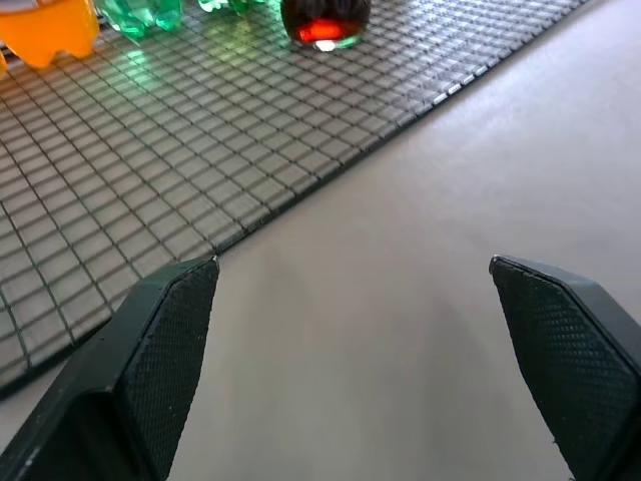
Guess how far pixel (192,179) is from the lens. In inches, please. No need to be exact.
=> 7 in.
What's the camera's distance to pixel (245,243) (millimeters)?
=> 146 mm.
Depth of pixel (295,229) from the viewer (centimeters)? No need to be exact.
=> 15 cm.
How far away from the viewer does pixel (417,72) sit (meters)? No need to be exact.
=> 0.22 m.
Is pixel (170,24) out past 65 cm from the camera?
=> Nope.
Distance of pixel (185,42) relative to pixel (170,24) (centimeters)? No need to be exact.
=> 3 cm.
